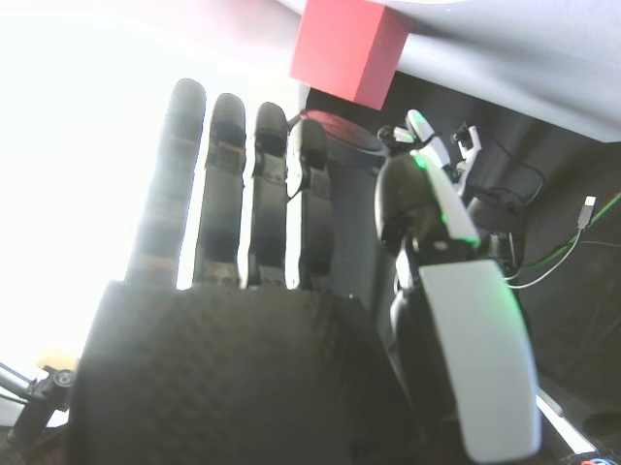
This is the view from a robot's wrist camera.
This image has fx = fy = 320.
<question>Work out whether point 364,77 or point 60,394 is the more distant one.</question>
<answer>point 364,77</answer>
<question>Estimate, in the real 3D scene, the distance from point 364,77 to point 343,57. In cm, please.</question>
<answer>3.4</answer>
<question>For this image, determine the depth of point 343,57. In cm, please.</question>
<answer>37.0</answer>
